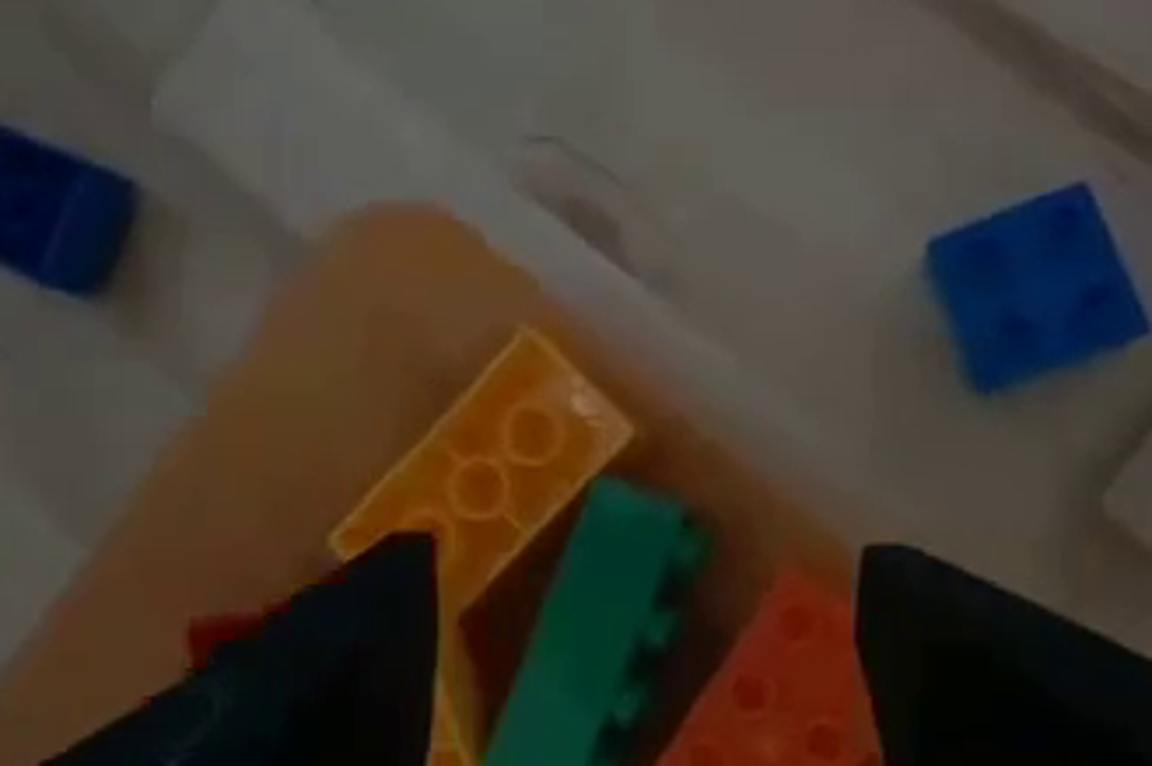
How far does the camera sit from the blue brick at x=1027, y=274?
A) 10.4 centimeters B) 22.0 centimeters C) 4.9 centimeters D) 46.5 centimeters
B)
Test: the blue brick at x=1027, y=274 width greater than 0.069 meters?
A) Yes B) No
B)
